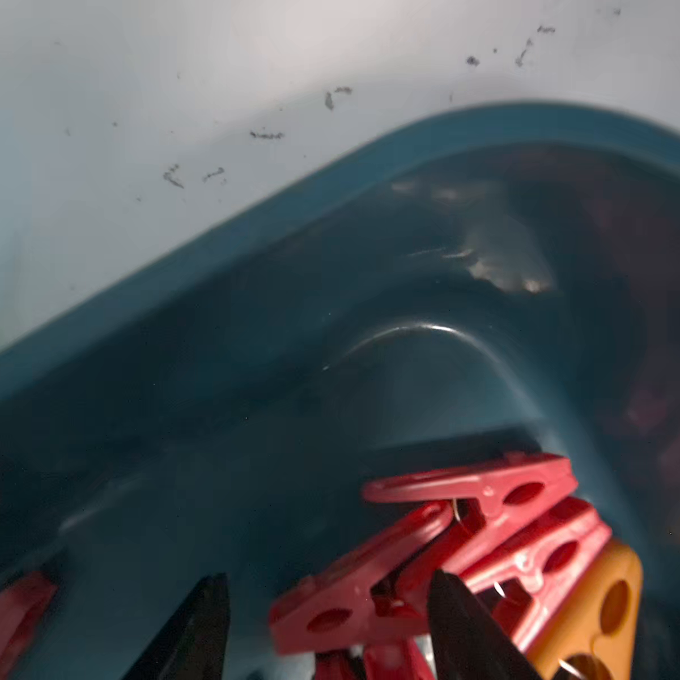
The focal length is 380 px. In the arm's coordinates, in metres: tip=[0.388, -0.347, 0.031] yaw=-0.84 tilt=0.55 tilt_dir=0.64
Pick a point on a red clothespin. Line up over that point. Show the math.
Red clothespin: at (326, 615)
Spot straight below the gripper: (327, 556)
Error right in the picture: about 0.000 m
Error up in the picture: about -0.013 m
Picture right, in the arm's axes = (cos(yaw), sin(yaw)) = (cos(-0.84), sin(-0.84)) = (0.667, -0.745)
Picture up, in the arm's axes = (-sin(yaw), cos(yaw)) = (0.745, 0.667)
Move = error right * picture right + error up * picture up = 0.000 * (0.667, -0.745) + (-0.013) * (0.745, 0.667) = (-0.010, -0.009) m
Target = tip + move = (0.388, -0.347) + (-0.010, -0.009) = (0.378, -0.356) m
Length of the move = sqrt((-0.010)^2 + (-0.009)^2) = 0.013 m
Already lined up (within 0.02 m)? 0.013 < 0.02, so yes
